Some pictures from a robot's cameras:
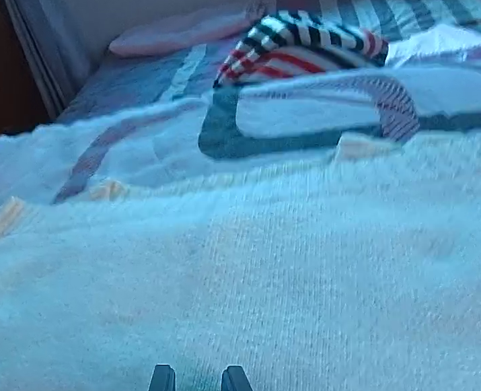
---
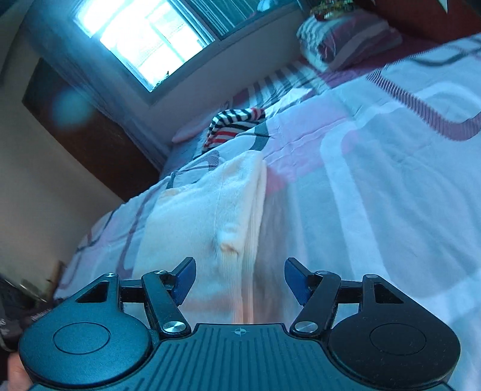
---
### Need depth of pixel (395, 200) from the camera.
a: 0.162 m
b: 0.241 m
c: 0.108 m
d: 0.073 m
a

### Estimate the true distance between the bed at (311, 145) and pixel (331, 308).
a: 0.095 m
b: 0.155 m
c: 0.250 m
c

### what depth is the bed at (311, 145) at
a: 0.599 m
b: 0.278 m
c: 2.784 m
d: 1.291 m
b

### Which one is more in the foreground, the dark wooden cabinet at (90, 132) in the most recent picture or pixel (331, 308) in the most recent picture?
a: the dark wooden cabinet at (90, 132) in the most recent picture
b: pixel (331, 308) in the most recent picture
b

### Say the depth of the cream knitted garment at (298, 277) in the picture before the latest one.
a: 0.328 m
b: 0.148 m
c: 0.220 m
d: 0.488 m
c

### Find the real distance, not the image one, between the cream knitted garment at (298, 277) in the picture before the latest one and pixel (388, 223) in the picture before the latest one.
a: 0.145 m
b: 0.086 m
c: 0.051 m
c

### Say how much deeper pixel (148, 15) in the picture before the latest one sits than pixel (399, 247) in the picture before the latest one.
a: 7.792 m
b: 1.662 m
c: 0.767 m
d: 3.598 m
b

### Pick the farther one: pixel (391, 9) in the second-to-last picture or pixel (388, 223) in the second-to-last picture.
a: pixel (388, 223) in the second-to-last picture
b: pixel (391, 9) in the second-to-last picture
b

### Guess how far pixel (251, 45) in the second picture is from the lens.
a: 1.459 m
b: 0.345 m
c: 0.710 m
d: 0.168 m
a

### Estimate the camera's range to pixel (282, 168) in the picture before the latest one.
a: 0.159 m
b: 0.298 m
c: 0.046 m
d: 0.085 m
b

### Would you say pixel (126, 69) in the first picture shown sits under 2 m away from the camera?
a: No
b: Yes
b

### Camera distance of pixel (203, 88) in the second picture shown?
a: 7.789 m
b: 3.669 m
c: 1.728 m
c

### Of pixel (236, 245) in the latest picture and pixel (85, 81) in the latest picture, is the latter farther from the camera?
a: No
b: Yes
b

